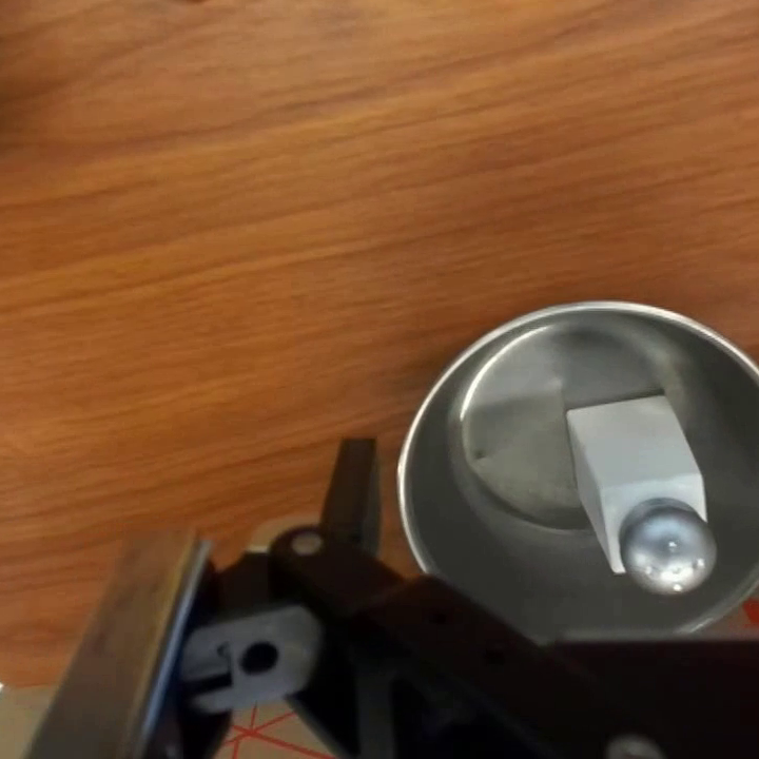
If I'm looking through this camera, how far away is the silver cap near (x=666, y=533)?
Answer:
~0.213 meters
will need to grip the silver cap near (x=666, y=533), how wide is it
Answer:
~0.026 meters
